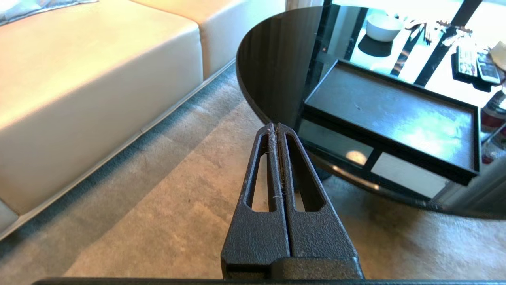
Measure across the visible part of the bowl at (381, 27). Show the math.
Real size ≈ 10.4 cm
Opposite edges: (366, 24), (399, 32)
Size in pixels = √((399 − 366)² + (32 − 24)²) = 34 px
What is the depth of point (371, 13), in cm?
103.5
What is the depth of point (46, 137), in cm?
63.8
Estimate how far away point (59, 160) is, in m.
0.70
